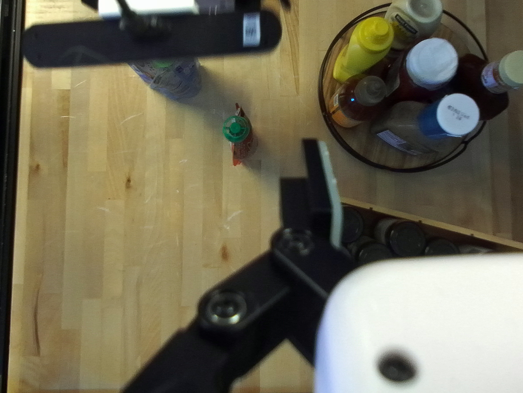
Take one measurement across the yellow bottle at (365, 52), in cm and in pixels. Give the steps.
Real span ≈ 4.1 cm
Edges: (348, 42), (378, 60)
Span in the image = √((378 - 348)² + (60 - 42)²) = 35 px
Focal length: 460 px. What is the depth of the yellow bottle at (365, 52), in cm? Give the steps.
Depth = focal length · real span / span in the image = 460 · 4.1 / 35 = 53.9 cm
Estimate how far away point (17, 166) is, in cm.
67.7
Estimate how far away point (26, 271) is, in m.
0.665
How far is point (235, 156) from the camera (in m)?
0.629
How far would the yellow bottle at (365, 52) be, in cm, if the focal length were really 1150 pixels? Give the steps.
Depth = focal length · real span / span in the image = 1150 · 4.1 / 35 = 134.7 cm
